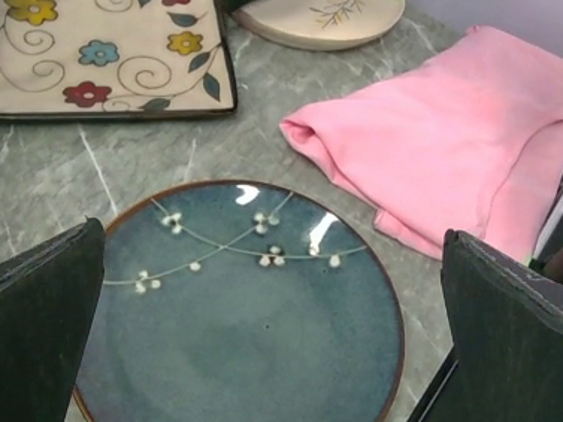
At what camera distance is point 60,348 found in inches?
4.90

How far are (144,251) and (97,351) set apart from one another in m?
0.074

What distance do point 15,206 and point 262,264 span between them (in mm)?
186

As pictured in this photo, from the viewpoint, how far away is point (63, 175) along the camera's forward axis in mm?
454

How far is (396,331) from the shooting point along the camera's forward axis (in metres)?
0.386

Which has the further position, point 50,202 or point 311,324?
point 50,202

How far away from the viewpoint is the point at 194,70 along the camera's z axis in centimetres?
53.0

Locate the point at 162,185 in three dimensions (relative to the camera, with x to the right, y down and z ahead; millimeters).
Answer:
(-94, -20, 465)

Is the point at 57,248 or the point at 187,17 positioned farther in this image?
the point at 187,17

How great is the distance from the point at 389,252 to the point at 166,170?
0.623ft

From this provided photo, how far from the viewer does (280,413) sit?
362 mm

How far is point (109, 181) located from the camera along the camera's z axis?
18.08 inches

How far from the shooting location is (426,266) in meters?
0.463

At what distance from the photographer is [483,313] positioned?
0.117 metres

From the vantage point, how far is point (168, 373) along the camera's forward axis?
0.363m

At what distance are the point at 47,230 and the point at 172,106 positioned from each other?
146 millimetres

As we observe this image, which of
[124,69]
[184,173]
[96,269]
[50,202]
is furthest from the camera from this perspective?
[124,69]

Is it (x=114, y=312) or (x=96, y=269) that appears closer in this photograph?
(x=96, y=269)

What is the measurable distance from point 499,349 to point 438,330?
340mm

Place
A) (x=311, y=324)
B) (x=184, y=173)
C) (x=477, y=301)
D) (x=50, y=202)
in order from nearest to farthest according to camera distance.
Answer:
1. (x=477, y=301)
2. (x=311, y=324)
3. (x=50, y=202)
4. (x=184, y=173)

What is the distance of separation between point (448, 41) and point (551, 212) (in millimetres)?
242

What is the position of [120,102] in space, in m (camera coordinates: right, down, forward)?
(-0.135, -0.092, 0.488)

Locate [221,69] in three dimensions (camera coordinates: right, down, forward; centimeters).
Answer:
(-5.5, -13.0, 53.1)
